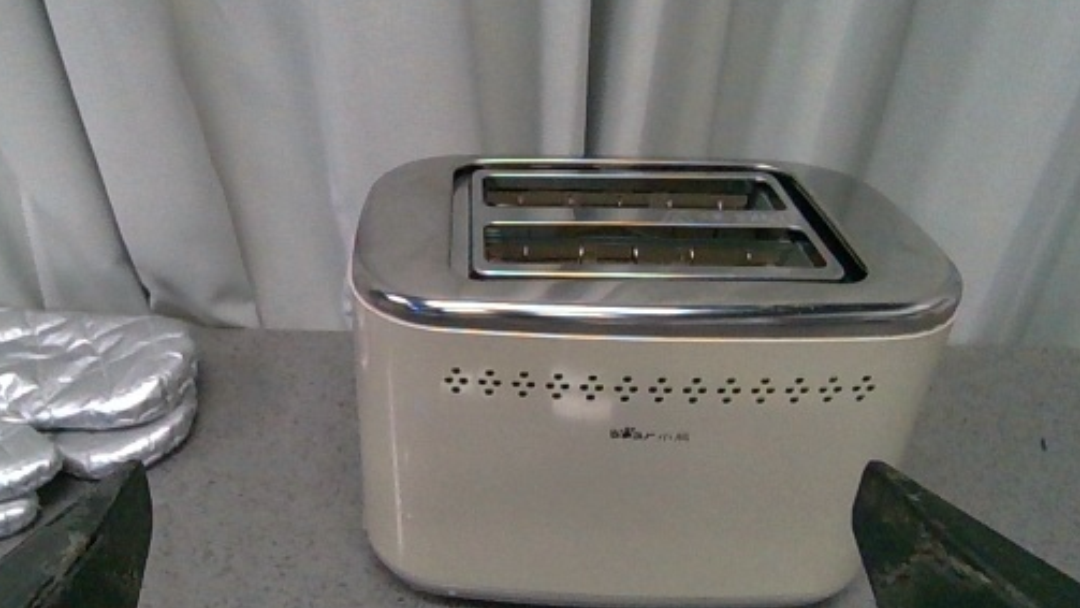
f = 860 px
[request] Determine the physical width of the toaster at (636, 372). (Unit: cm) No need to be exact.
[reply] About 23 cm.
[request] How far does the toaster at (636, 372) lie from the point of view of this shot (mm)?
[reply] About 327 mm.
